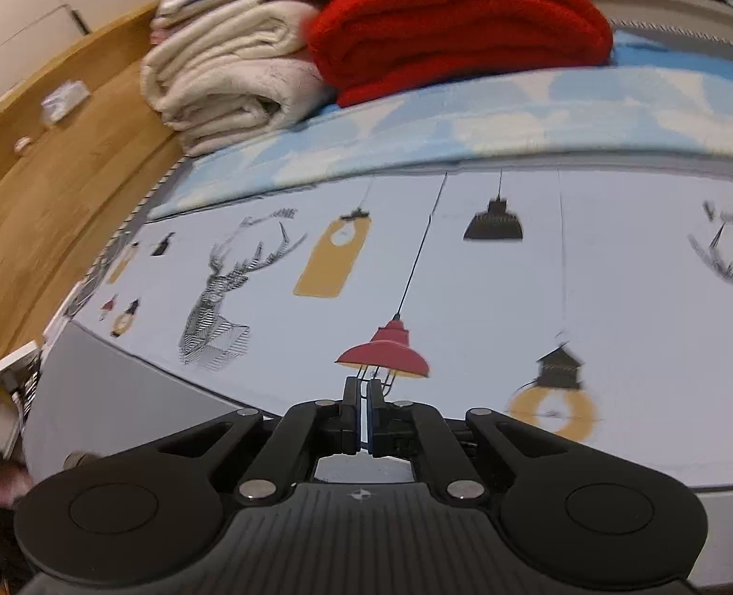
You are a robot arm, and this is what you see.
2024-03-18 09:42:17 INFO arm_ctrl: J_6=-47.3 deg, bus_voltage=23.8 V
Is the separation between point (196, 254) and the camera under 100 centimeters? Yes
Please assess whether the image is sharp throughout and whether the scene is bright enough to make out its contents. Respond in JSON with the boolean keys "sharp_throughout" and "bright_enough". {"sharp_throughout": false, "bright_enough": true}
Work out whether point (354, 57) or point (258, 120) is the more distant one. Point (258, 120)
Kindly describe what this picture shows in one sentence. A black two-fingered gripper is positioned before a white surface printed with hanging lamps and a deer, with red and cream textiles lying beyond it.
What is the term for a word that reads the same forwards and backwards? A palindrome
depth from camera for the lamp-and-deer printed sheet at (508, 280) 27.5 centimeters
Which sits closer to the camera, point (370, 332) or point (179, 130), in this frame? Point (370, 332)
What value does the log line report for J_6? -47.3 deg
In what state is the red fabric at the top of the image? The red fabric is folded.
